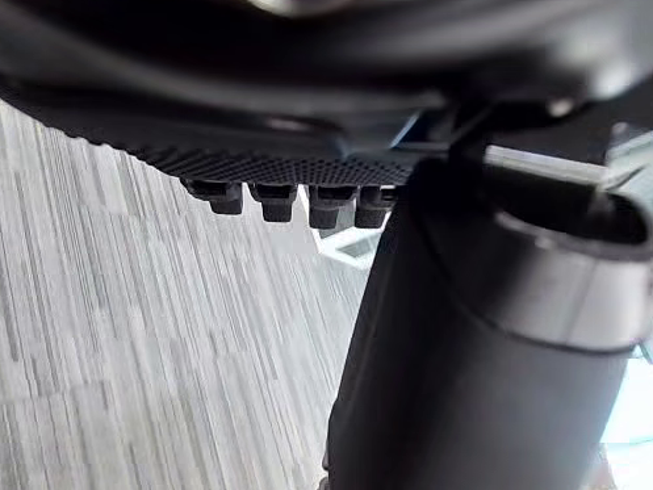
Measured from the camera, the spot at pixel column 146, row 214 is 110 centimeters away.
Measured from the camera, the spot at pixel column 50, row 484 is 65 centimeters away.
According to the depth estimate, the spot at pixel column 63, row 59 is 5 centimeters from the camera.
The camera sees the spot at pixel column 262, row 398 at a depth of 133 centimeters.
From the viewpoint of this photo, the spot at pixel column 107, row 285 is 89 centimeters away.
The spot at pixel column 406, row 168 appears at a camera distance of 7 centimeters.
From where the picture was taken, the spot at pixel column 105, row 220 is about 96 centimeters away.
